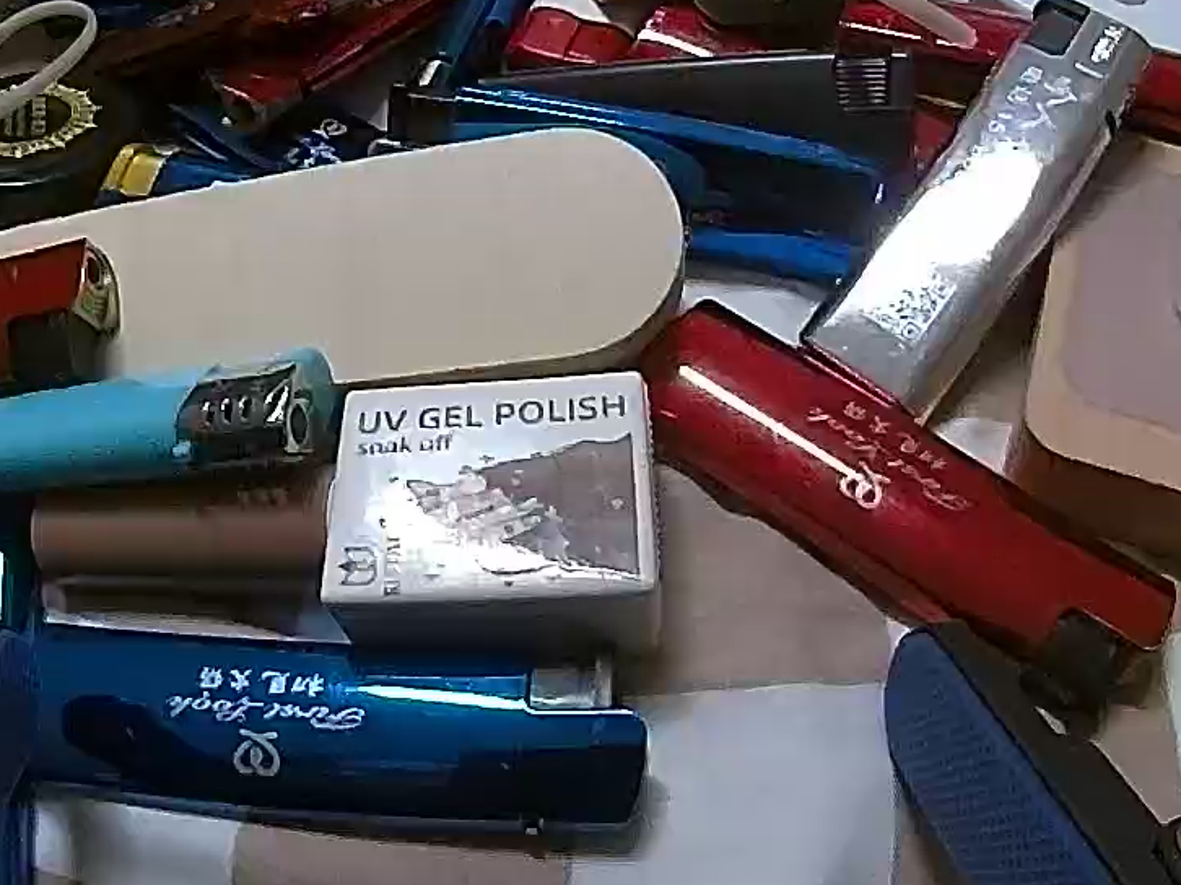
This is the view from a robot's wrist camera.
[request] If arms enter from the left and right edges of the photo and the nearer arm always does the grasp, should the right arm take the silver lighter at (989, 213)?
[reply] Yes.
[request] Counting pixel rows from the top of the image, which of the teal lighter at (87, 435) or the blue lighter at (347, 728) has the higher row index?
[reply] The blue lighter.
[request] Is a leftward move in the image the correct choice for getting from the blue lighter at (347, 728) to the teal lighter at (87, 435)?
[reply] Yes.
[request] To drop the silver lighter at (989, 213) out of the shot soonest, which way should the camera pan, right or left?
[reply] Left.
